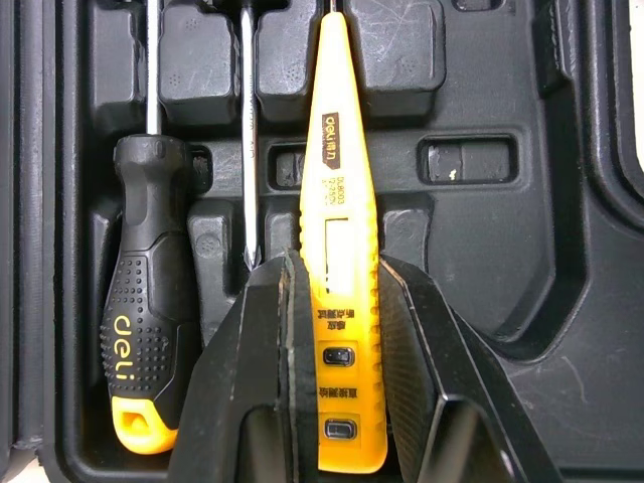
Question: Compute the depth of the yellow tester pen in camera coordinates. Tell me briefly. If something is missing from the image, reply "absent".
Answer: Roughly 9.8 cm from the viewpoint.

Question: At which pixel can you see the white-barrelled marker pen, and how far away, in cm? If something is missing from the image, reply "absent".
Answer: absent

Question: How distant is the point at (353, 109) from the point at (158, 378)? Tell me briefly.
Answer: Estimated: 8.4 cm.

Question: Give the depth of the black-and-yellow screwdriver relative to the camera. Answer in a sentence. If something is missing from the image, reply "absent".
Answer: I'd estimate 9.8 cm.

